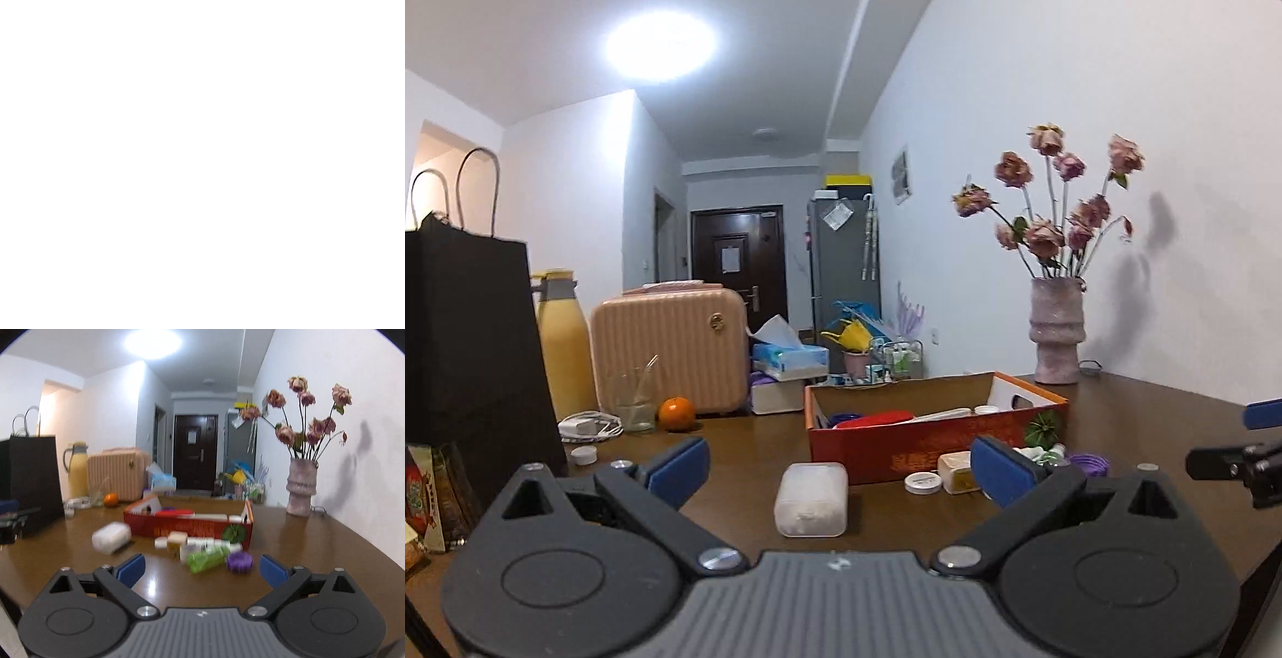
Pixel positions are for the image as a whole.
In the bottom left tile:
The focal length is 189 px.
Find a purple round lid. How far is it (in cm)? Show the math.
Location: (239, 562)
Edge pixels: (226, 562), (253, 562)
Apparent span = 253 - 226 = 27 px
Physical span ≈ 5.1 cm
Depth = focal length · physical span / apparent span = 189 · 5.1 / 27 = 35.7 cm
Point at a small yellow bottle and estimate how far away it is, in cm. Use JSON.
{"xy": [176, 540], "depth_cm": 39.4}
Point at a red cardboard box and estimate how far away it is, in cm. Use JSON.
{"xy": [192, 526], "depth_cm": 43.3}
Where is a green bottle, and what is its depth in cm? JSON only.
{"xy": [207, 559], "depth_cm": 34.1}
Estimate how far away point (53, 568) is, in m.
0.286
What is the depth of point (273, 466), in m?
1.900
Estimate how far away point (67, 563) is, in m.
0.311
